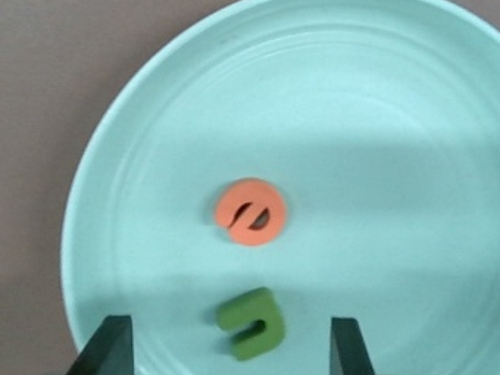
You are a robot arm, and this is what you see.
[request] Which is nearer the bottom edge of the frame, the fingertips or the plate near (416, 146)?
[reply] The fingertips.
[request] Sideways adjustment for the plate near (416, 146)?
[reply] Right: 0.069 m.
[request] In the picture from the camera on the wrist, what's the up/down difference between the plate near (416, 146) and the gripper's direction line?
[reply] Up: 0.050 m.
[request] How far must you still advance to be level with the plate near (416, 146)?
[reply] 0.069 m.
